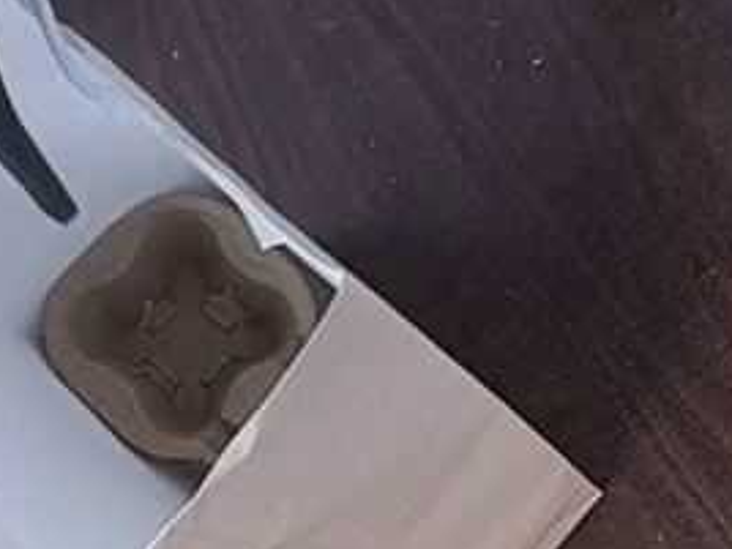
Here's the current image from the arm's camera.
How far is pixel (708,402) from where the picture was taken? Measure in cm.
38
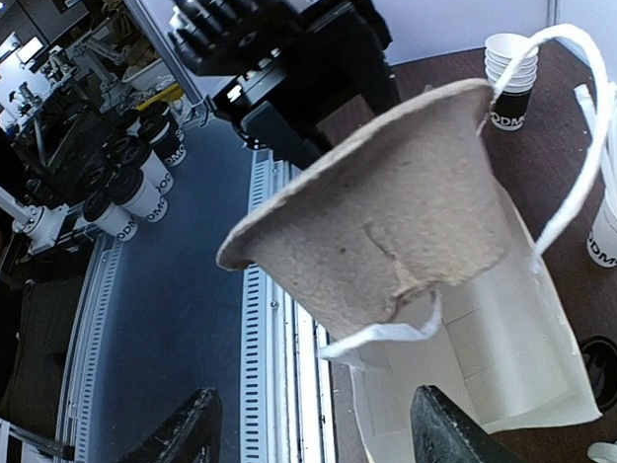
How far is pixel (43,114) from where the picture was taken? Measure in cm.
292
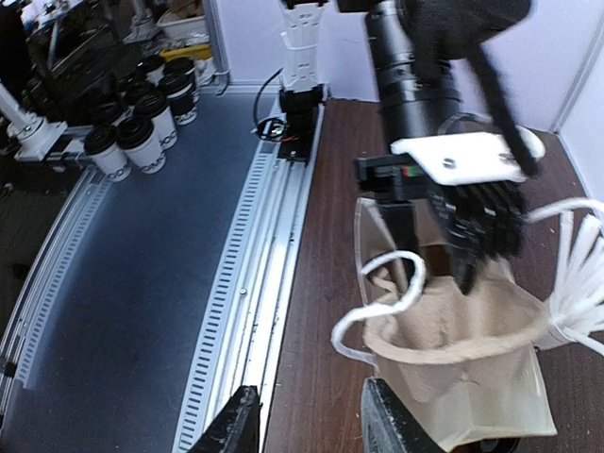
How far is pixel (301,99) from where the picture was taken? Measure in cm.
59
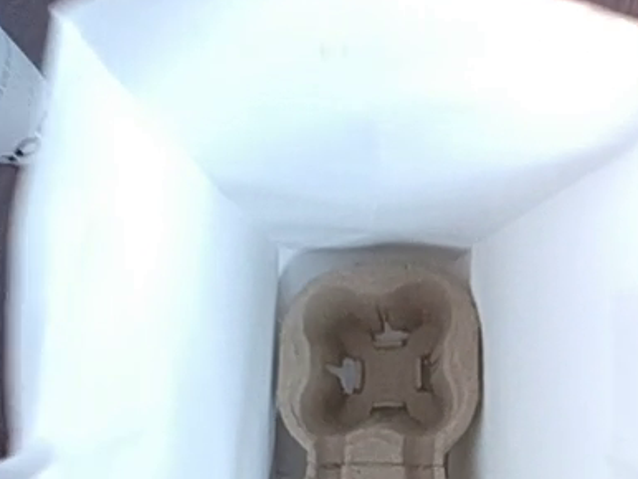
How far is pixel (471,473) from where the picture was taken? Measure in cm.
25
